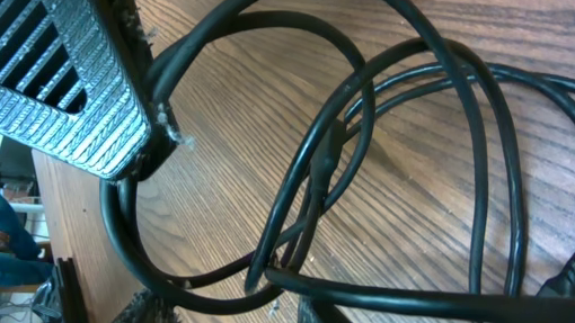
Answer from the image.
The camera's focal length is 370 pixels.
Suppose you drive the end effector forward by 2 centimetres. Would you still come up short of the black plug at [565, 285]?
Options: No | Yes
Yes
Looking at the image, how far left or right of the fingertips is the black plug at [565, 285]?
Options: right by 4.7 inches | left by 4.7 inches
right by 4.7 inches
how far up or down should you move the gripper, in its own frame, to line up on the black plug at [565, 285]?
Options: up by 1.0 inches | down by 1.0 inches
down by 1.0 inches
